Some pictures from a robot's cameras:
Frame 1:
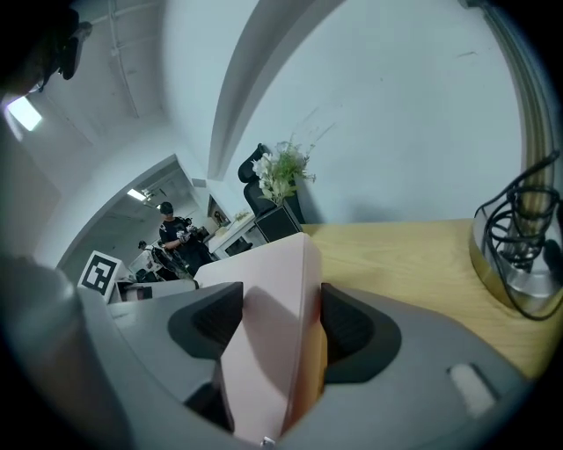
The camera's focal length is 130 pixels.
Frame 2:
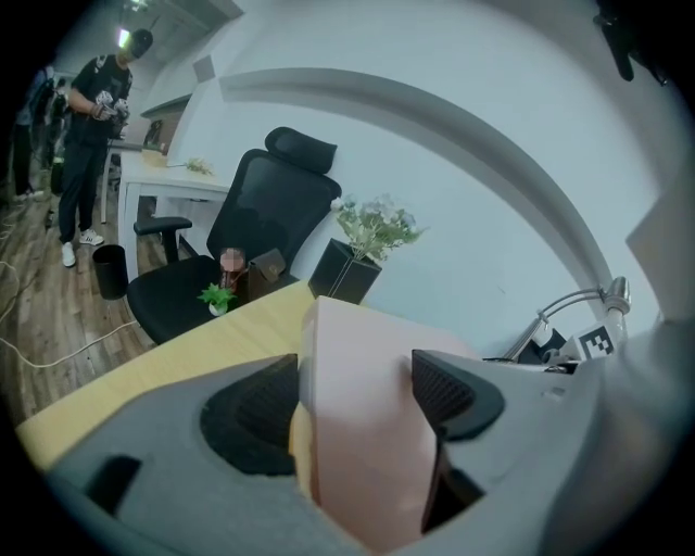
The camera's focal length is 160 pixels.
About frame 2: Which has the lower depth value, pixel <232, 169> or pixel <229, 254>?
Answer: Pixel <229, 254>.
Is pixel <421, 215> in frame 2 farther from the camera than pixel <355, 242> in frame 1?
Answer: Yes.
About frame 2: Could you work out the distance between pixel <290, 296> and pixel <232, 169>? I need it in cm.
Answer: Approximately 114.4 centimetres.
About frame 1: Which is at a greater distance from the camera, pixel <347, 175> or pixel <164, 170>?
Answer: Pixel <164, 170>.
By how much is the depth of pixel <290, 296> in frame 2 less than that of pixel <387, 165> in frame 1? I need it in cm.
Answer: 12.1 centimetres.
